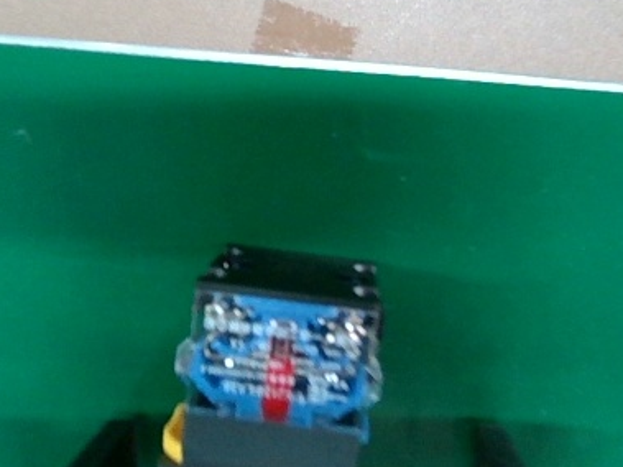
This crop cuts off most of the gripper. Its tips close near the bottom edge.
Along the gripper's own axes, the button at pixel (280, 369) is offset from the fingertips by 0 inches left, 2 inches up and 2 inches back.
